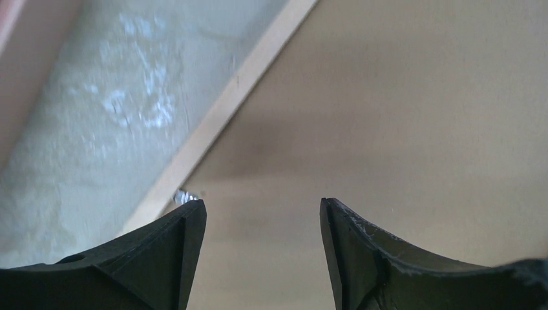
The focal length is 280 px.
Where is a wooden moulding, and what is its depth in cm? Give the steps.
Position in the image: (291, 15)
Endpoints: (209, 110), (227, 123)
Size in the image = sqrt((227 - 209)^2 + (123 - 110)^2) = 22 px
Real size ≈ 1.5 cm
Distance = focal length * real size / size in the image = 280 * 1.5 / 22 = 19.1 cm
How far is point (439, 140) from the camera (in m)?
0.225
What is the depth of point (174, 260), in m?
0.105
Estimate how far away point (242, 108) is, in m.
0.197
